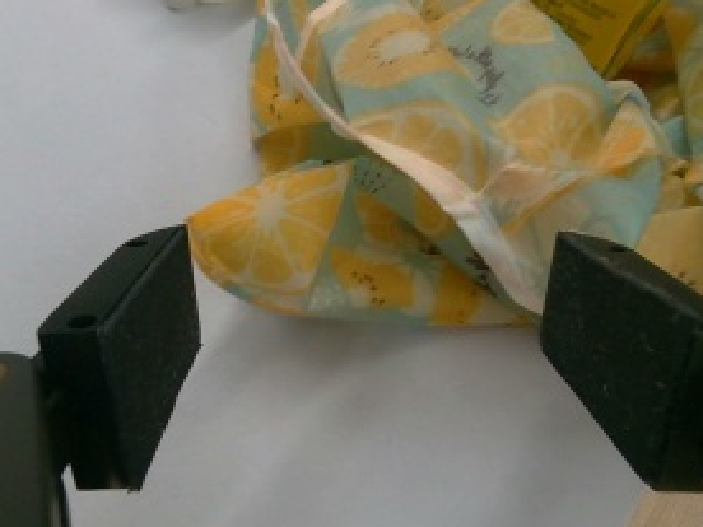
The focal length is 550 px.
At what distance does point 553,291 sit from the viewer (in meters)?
0.107

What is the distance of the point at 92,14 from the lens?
264mm

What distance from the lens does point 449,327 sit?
19.5 centimetres

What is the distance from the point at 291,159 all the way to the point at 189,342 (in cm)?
11.6

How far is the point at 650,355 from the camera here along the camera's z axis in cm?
8.0

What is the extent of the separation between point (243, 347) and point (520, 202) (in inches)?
4.19

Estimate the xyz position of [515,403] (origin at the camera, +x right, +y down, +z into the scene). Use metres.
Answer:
(0.054, 0.047, 0.183)

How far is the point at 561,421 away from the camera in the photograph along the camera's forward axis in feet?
0.595

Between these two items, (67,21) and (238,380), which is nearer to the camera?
(238,380)

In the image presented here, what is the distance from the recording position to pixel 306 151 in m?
0.192

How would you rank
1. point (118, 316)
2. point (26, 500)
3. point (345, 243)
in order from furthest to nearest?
point (345, 243) → point (118, 316) → point (26, 500)

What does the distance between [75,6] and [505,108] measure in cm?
22.4

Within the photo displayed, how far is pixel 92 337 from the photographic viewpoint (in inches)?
2.75

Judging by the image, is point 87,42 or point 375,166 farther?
point 87,42

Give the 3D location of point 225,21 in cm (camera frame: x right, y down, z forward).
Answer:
(-6.1, -11.7, 26.7)

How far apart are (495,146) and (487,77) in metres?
0.054

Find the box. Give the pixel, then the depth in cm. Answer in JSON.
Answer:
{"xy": [597, 14], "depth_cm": 19.2}

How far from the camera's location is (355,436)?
0.570 ft
